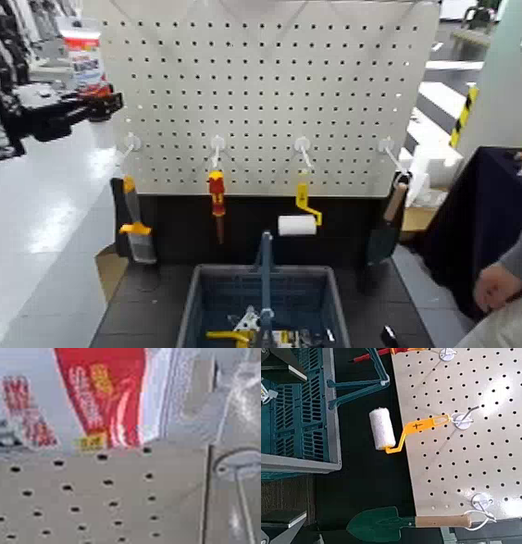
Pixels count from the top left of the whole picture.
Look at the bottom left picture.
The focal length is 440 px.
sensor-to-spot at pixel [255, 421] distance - 275 mm
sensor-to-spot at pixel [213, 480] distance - 322 mm
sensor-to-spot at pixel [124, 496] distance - 324 mm
